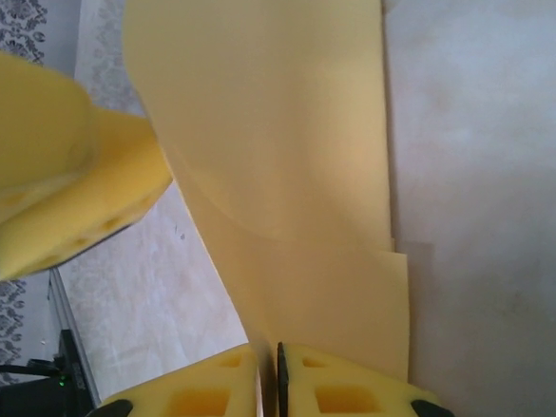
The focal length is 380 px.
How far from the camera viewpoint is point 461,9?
0.080 meters

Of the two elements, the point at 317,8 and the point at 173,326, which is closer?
the point at 317,8

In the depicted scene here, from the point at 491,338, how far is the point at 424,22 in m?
0.070

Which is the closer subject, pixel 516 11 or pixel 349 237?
pixel 516 11

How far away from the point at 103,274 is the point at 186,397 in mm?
281

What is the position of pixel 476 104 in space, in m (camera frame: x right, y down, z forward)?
(0.040, -0.021, 0.076)

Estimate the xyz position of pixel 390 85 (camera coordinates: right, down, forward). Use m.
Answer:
(0.028, -0.030, 0.094)

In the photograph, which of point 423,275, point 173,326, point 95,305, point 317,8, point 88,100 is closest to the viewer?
point 88,100

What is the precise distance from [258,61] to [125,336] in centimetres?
20.9

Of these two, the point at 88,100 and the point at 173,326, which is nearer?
the point at 88,100

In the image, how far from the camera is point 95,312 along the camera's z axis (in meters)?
0.330

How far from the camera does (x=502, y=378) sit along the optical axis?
69 millimetres

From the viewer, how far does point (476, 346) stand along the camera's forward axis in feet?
0.239

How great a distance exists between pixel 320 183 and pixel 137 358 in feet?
0.624

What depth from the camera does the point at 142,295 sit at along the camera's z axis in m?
0.232

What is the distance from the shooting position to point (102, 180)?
9.8 cm

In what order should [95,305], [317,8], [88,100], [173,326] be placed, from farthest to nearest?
[95,305] → [173,326] → [317,8] → [88,100]

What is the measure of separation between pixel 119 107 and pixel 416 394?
30.9 centimetres

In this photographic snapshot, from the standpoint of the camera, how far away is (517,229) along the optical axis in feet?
0.226

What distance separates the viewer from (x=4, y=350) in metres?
0.591

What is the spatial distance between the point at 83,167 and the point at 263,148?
8.0cm

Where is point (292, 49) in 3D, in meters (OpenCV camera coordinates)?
(0.004, -0.051, 0.121)

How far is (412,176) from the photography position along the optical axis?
0.285 feet
